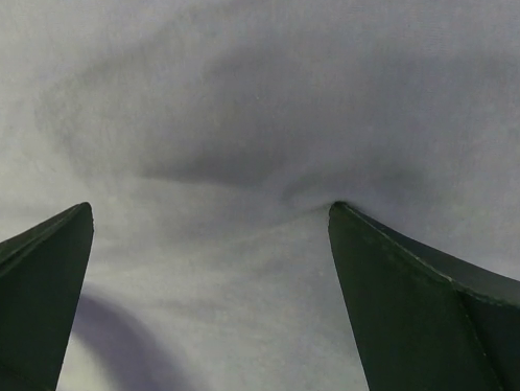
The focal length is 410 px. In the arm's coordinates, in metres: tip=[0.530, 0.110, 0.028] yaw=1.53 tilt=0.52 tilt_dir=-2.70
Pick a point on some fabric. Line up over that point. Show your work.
Fabric: at (207, 72)
Going straight down, the gripper lands at: (218, 195)
Offset right in the image ≈ -0.004 m
Offset up in the image ≈ 0.048 m
Image right, in the arm's axes = (cos(yaw), sin(yaw)) = (cos(1.53), sin(1.53)) = (0.041, 0.999)
Image up, in the arm's axes = (-sin(yaw), cos(yaw)) = (-0.999, 0.041)
Move = offset right × image right + offset up × image up = -0.004 × (0.041, 0.999) + 0.048 × (-0.999, 0.041) = (-0.048, -0.002) m
Target = tip + move = (0.530, 0.110) + (-0.048, -0.002) = (0.482, 0.108) m
Length of the move = √((-0.048)² + (-0.002)²) = 0.048 m
Already lined up (within 0.02 m)? 0.048 ≥ 0.02, so no
